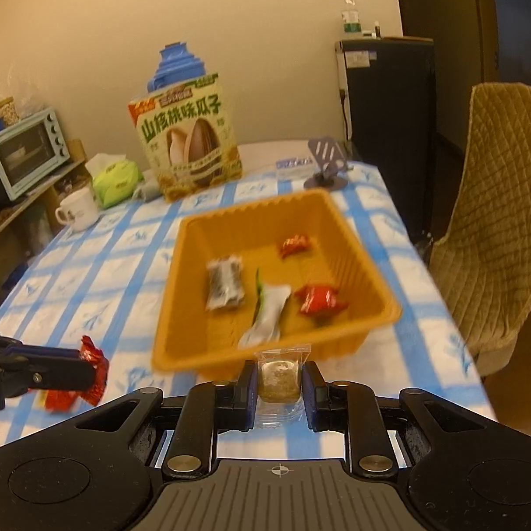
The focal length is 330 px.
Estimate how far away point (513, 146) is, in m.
0.565
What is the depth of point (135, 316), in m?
0.417
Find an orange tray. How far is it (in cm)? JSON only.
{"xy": [196, 338], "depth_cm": 34.4}
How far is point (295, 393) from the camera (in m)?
0.130
